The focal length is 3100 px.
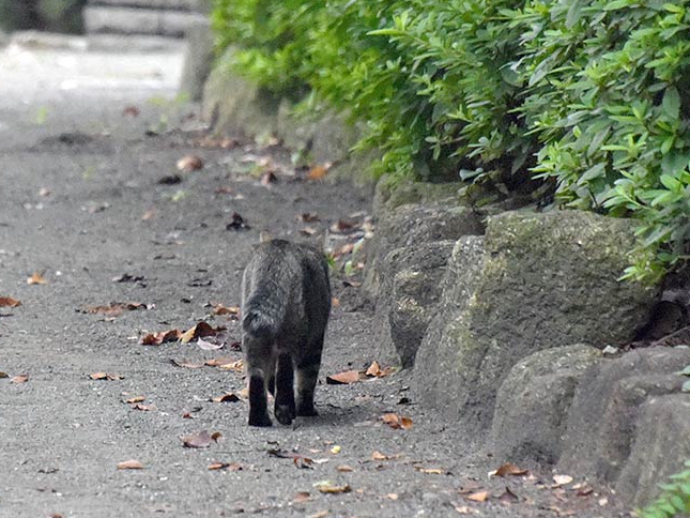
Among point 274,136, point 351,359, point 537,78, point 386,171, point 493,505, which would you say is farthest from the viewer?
point 274,136

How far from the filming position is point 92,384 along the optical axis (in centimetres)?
1286

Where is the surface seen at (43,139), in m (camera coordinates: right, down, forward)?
(-2.65, -1.05, 27.20)

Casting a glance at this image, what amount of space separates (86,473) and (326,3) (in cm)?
1089

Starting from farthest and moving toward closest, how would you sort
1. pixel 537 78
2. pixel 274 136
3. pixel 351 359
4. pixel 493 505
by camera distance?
pixel 274 136 → pixel 351 359 → pixel 537 78 → pixel 493 505

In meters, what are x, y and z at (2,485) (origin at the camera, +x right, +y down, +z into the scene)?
(-1.12, 0.74, 10.14)

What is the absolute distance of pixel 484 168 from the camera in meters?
14.7

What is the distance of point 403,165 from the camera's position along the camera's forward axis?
635 inches

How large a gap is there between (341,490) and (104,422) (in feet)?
6.65

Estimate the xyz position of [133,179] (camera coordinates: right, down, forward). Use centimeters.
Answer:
(-161, -61, 2358)

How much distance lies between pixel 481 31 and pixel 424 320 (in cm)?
155

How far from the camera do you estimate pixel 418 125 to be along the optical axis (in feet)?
51.2

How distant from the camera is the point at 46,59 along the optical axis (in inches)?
1639

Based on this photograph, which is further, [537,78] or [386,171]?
[386,171]

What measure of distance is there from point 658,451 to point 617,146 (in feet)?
5.30

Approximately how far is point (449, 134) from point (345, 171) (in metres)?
6.97

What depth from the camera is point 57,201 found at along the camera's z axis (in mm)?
22063

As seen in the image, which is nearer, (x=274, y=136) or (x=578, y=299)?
(x=578, y=299)

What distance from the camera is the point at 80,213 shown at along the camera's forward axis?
21282 millimetres

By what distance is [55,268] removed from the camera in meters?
18.0

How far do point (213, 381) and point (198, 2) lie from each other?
26.4 m

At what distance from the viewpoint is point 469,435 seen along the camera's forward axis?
36.5 ft

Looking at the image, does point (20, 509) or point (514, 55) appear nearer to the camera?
point (20, 509)
